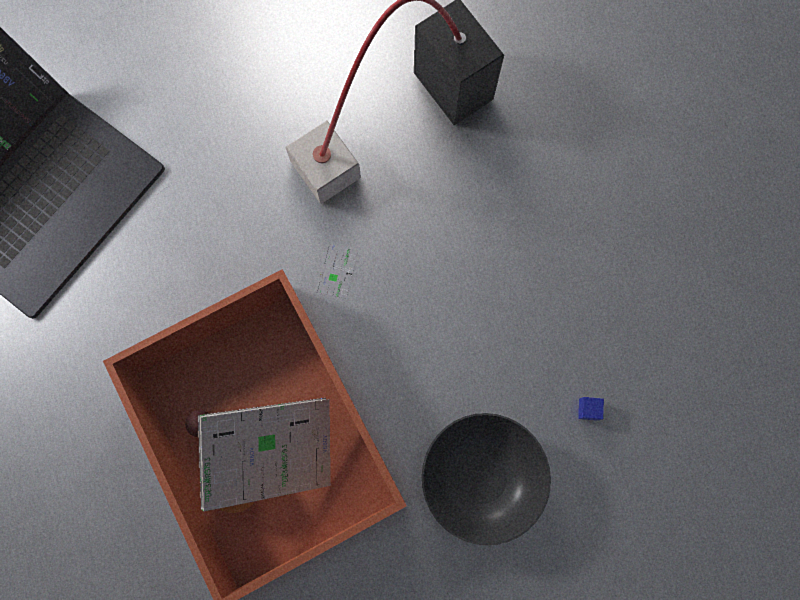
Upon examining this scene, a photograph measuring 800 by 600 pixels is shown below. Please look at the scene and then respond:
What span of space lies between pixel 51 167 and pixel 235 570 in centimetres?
74.2

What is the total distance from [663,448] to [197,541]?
735mm

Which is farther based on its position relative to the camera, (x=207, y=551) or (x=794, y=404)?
(x=794, y=404)

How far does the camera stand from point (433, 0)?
1.151 metres

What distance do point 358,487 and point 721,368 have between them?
24.46 inches

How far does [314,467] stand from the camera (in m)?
1.278

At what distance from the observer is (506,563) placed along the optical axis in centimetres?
128.8

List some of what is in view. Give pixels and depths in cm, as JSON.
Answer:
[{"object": "book", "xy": [263, 452], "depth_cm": 123.1}, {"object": "bowl", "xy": [486, 479], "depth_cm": 131.1}]

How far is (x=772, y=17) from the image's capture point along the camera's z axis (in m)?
1.489

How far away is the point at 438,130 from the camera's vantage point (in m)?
1.442

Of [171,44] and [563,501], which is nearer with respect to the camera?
[563,501]

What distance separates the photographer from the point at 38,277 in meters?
1.374

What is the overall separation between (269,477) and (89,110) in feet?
2.348

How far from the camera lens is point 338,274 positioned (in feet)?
4.548

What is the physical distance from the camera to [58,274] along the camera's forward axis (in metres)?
1.375

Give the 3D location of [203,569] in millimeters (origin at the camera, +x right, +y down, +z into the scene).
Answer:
(-278, 382, 1171)

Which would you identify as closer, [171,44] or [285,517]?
[285,517]

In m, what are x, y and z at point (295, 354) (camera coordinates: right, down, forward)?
(-0.171, 0.089, 1.355)
